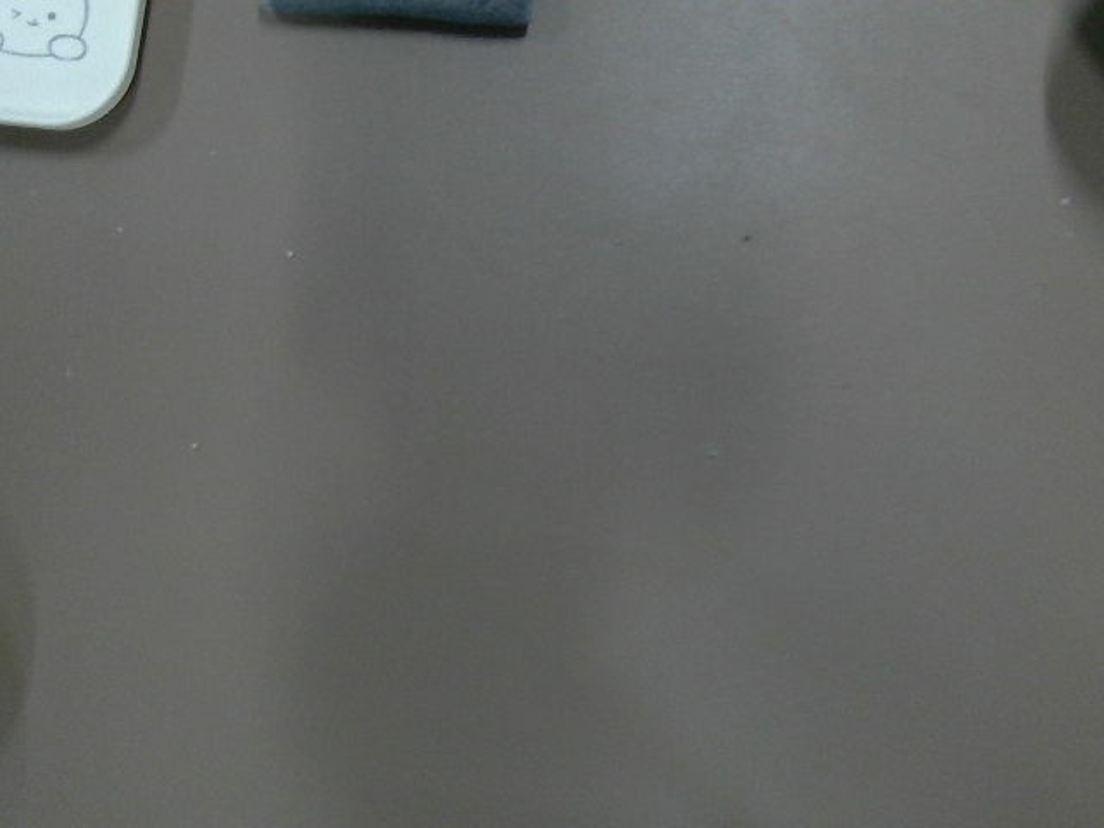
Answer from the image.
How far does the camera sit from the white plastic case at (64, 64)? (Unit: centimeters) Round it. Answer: Looks like 36cm.
